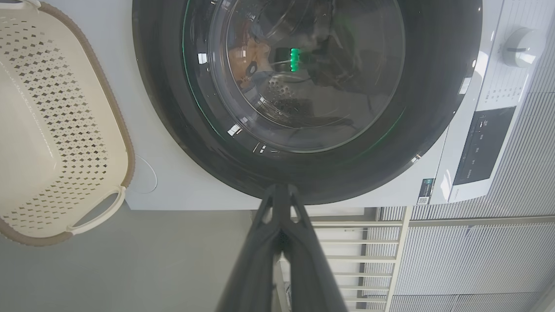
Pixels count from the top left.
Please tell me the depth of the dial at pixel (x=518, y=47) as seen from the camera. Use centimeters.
Estimated at 28.8cm.
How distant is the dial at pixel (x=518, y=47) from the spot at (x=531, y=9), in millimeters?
Around 48mm.
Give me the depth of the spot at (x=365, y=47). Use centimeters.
Close to 33.1cm.
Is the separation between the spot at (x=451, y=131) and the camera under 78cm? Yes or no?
Yes.
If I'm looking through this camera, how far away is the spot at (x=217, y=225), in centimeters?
I'd say 103.9cm.
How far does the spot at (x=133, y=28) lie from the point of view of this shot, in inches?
About 12.1in from the camera.
